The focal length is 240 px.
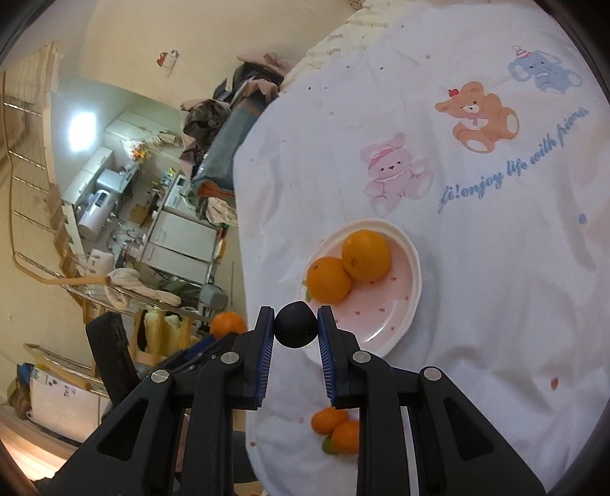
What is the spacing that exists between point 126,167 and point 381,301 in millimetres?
3476

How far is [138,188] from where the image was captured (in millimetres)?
2636

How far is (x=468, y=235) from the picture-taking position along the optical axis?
0.611 ft

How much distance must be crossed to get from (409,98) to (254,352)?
429 millimetres

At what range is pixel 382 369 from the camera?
71mm

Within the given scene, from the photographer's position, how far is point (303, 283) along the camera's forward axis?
0.355m

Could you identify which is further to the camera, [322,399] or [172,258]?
[172,258]

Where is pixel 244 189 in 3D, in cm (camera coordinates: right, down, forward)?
(-12.1, -15.4, 53.3)

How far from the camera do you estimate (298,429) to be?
258 mm

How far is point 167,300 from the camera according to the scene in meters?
1.271

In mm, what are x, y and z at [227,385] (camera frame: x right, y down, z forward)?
(-23, 44, 67)

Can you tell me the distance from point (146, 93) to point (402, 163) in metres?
1.859

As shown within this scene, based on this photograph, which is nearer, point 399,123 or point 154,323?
point 399,123

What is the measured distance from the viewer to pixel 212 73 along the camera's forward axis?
1124 mm

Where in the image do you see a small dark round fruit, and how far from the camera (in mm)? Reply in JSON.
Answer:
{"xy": [296, 324], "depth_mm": 114}

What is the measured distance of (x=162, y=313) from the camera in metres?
1.582

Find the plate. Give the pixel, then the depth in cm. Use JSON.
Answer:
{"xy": [415, 282], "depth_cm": 21.6}

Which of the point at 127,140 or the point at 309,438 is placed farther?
the point at 127,140

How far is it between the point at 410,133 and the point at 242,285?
1.651m
